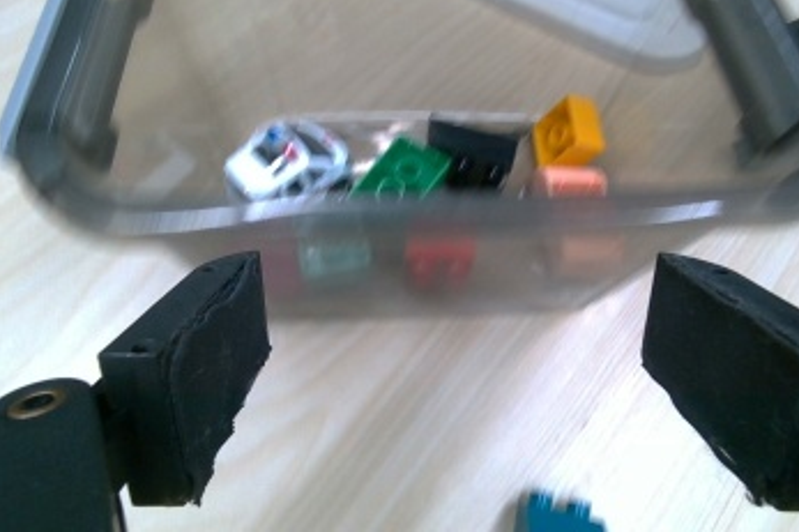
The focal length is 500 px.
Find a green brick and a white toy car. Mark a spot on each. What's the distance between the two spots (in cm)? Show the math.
Green brick: at (413, 171), depth ≈ 25.7 cm
White toy car: at (282, 160), depth ≈ 23.8 cm
Offset in the image plane ≈ 6.3 cm
Depth offset = 25.7 - 23.8 = 1.9 cm
Distance = sqrt(offset in the image plane^2 + depth offset^2) = sqrt(6.3^2 + 1.9^2) = 6.6 cm
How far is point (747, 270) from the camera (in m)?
0.27
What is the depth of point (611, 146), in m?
0.30
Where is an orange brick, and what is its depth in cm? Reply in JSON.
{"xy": [567, 127], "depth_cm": 26.9}
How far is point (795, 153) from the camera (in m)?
0.16
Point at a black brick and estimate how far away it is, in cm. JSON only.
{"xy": [480, 150], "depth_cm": 25.5}
